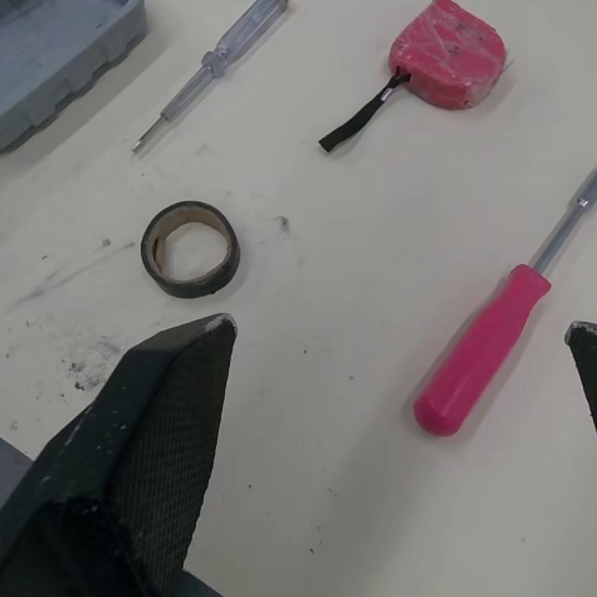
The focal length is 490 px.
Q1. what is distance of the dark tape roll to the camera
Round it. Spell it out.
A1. nine inches

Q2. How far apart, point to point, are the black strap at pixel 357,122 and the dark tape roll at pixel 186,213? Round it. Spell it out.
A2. four inches

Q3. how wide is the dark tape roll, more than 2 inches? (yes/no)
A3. no

